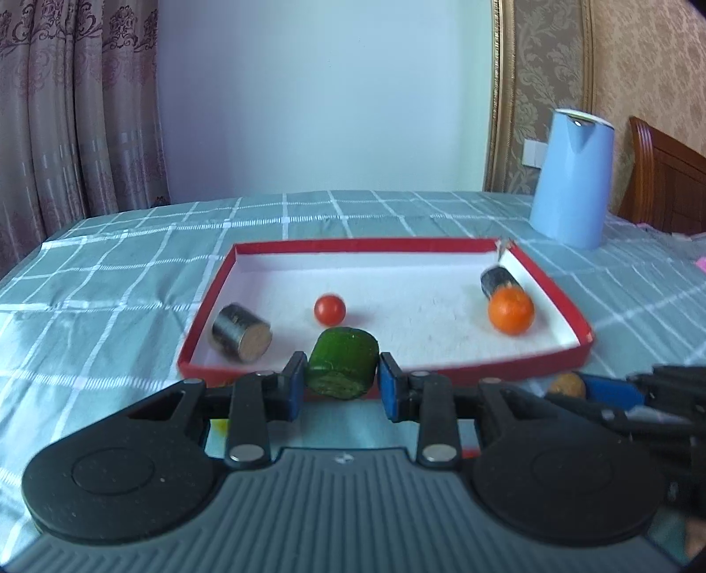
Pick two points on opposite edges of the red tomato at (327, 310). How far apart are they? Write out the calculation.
Actual span ≈ 2.5 cm
Endpoints: (314, 310), (345, 310)
Apparent span = 345 - 314 = 31 px
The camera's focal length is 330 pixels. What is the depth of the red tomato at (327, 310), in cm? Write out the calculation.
Distance from the camera = focal length · actual span / apparent span = 330 · 2.5 / 31 = 26.6 cm
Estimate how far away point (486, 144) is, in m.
0.999
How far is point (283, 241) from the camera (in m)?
0.345
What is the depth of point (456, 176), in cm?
107.6
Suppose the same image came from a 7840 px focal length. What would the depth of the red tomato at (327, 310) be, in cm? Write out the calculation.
Distance from the camera = focal length · actual span / apparent span = 7840 · 2.5 / 31 = 632.3 cm
